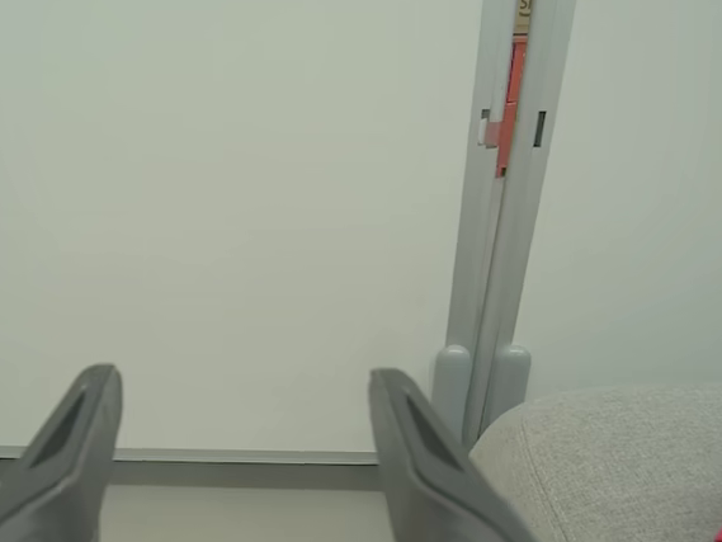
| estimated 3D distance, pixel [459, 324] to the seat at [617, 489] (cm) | 38.9 |
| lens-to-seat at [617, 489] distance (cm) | 37.8 |
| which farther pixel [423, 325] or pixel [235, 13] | pixel [423, 325] |
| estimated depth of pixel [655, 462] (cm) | 39.3 |
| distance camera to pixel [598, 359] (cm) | 78.9 |
